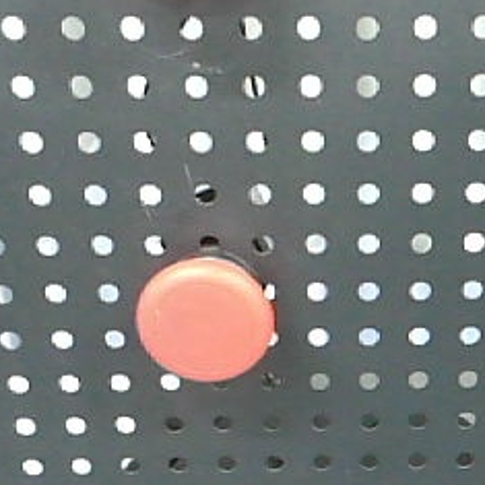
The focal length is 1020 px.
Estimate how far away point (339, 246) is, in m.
0.303
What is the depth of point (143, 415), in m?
0.327
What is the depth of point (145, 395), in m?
0.324
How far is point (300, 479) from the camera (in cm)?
34.0
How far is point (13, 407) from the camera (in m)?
0.326
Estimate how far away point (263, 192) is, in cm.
29.5
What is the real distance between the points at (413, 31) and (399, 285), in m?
0.075
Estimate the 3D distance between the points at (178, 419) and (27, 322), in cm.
5.6
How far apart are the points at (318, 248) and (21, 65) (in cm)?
9.7
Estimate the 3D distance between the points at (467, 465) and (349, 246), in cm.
8.8
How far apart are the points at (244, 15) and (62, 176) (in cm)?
7.0
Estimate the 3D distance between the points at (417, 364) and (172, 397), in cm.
7.9
